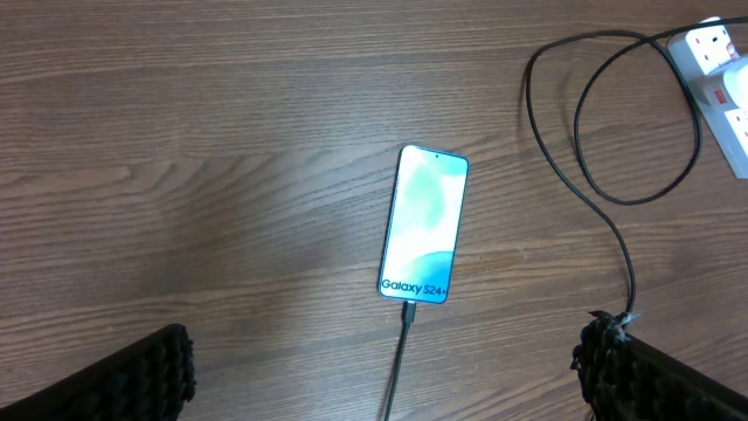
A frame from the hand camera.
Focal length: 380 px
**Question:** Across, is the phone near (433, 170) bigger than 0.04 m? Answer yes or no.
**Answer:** Yes

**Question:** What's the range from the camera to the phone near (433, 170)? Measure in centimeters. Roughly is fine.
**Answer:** ~40 cm

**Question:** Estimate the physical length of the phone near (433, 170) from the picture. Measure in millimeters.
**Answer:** ~157 mm

